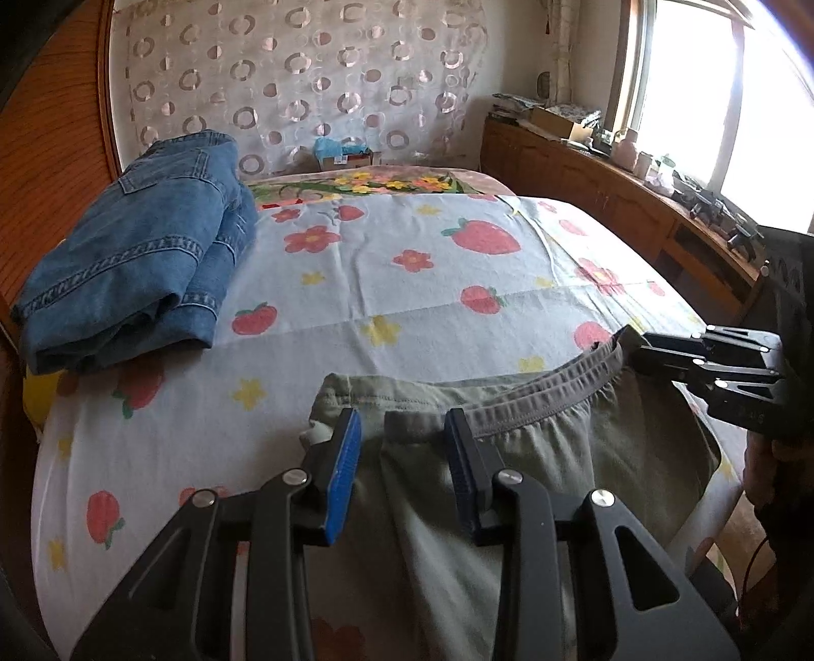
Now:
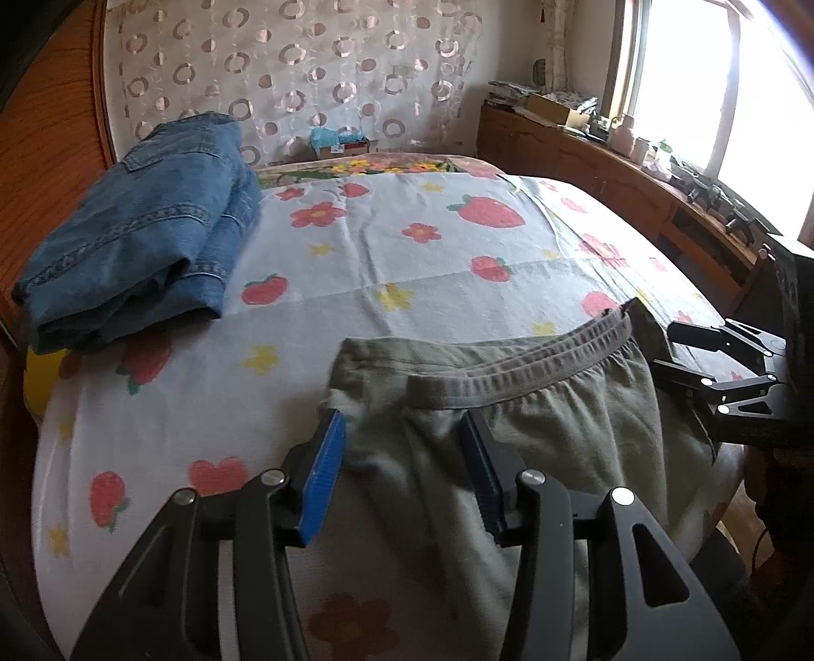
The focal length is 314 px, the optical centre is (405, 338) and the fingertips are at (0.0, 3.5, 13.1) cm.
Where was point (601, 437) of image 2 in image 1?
[581, 478]
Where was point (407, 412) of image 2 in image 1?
[385, 446]
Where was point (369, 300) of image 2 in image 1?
[356, 334]
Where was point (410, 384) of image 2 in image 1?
[391, 419]
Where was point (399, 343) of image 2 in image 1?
[383, 381]
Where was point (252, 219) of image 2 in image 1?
[246, 243]
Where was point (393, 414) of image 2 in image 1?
[372, 448]
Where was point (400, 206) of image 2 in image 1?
[394, 231]
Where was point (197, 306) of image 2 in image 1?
[187, 337]
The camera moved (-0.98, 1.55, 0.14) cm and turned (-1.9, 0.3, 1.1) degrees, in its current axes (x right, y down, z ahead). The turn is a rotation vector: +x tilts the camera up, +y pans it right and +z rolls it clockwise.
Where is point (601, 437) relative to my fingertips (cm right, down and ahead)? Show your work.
Match in image 1: (581, 478)
Lens distortion: too large to triangulate
Estimated depth ≈ 11.7 cm
Right of the camera ≈ 8.9 cm
Down from the camera ≈ 4.5 cm
Offset = (right, down, depth) - fingertips = (8.9, 4.5, 11.7) - (0.0, 3.5, 13.1) = (8.9, 1.0, -1.4) cm
Between the fingers? no
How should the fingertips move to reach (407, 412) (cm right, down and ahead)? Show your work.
Match in image 1: (385, 446)
Lens distortion: too large to triangulate
Estimated depth ≈ 12.8 cm
Right of the camera = (x - centre x) · depth / focal length = (407 - 405) · 12.8 / 314 = 0.1 cm
Down from the camera = (y - centre y) · depth / focal length = (412 - 338) · 12.8 / 314 = 3.0 cm
Offset = (right, down, depth) - fingertips = (0.1, 3.0, 12.8) - (0.0, 3.5, 13.1) = (0.1, -0.5, -0.3) cm
Between the fingers? yes
